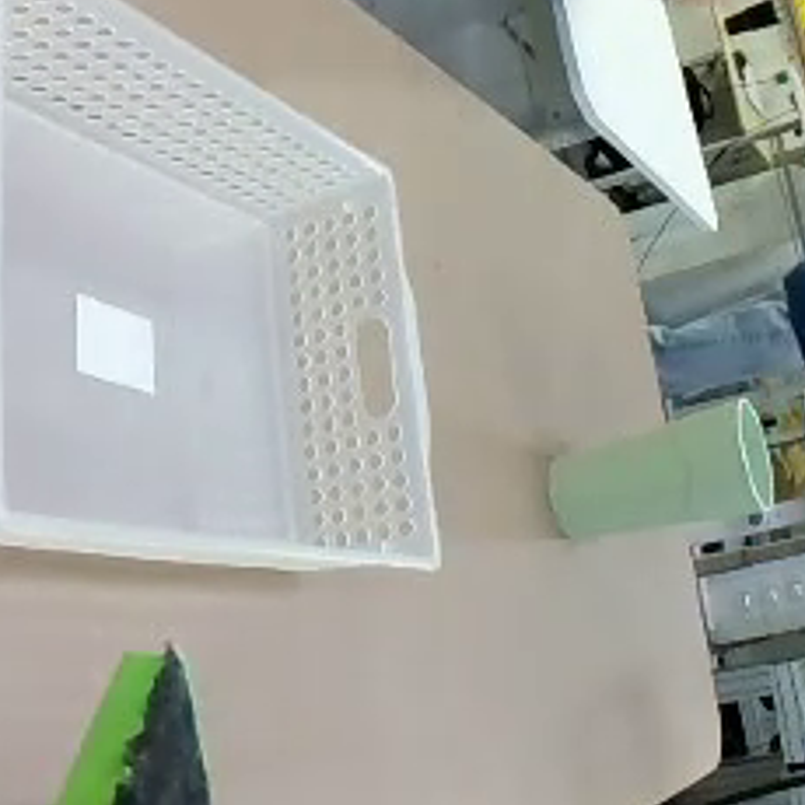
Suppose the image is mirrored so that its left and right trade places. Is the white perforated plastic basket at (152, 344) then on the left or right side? right
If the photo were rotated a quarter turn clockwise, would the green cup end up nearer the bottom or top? bottom
